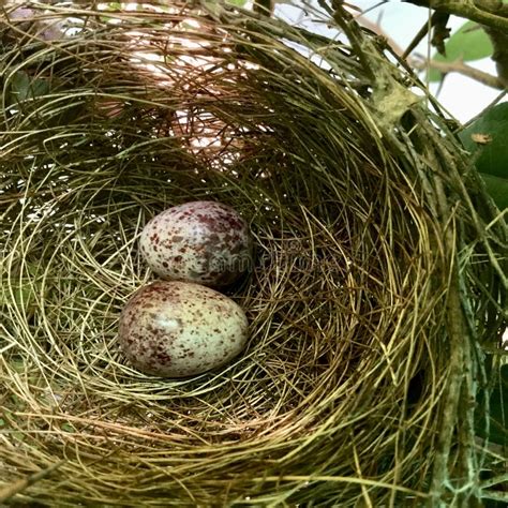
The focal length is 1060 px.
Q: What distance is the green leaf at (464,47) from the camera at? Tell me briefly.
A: Looks like 22.7 centimetres.
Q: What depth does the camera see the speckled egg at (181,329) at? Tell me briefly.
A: 19.3 centimetres, roughly.
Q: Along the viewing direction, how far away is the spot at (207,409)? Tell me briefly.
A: Somewhere near 19.5 centimetres.
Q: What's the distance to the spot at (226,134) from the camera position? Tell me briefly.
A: The depth is 20.7 centimetres.
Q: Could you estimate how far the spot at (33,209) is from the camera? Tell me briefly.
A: About 20.9 centimetres.
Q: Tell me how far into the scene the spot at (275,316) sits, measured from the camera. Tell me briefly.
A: 20.6 centimetres from the camera.
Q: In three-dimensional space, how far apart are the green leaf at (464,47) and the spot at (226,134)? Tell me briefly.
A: approx 5.8 centimetres
